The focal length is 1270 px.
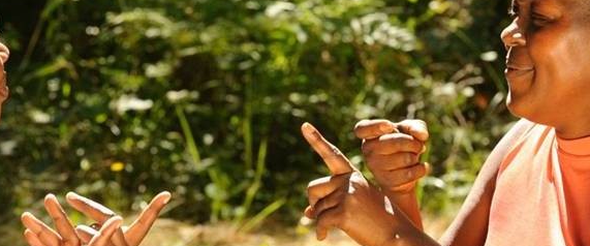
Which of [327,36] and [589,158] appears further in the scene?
[327,36]

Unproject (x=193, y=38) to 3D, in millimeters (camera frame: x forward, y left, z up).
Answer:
(6376, 511, 425)

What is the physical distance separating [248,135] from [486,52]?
4.50 feet

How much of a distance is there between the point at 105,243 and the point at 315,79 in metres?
4.13

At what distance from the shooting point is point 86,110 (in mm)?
6131

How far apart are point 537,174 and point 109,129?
3.81 m

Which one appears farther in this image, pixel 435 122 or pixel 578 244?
pixel 435 122

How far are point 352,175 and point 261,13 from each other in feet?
12.8

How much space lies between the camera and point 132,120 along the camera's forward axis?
20.8ft

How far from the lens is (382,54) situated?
643 cm

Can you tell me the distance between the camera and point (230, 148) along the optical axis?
20.9ft

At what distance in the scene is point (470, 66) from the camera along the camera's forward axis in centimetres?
650

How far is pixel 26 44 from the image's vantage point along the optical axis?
6.93 meters

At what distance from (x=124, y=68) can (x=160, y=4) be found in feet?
1.34

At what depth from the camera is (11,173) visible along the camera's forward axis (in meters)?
5.76

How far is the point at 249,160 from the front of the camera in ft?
20.3

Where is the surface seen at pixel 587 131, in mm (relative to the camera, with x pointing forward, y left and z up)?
(2637, -602, -18)

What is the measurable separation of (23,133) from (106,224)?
11.9 ft

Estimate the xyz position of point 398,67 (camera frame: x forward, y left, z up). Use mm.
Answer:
(6466, -525, 281)

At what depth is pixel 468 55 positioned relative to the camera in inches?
263

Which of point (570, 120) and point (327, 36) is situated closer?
point (570, 120)
